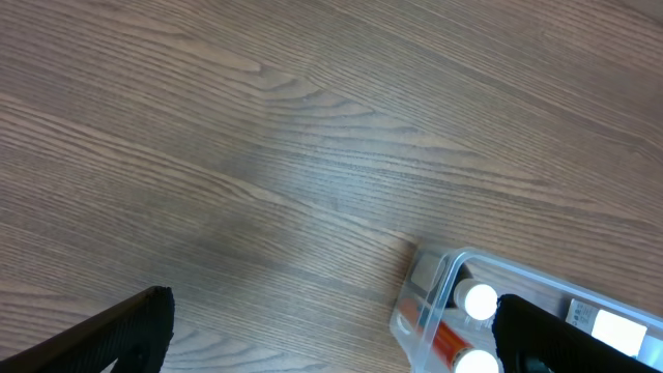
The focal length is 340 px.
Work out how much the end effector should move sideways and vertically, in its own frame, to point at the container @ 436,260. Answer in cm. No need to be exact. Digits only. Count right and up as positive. (11, -16)
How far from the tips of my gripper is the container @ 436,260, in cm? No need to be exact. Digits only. 29
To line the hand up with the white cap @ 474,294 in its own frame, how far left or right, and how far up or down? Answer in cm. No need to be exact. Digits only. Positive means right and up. (12, -13)
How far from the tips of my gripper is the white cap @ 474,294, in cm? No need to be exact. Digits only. 22
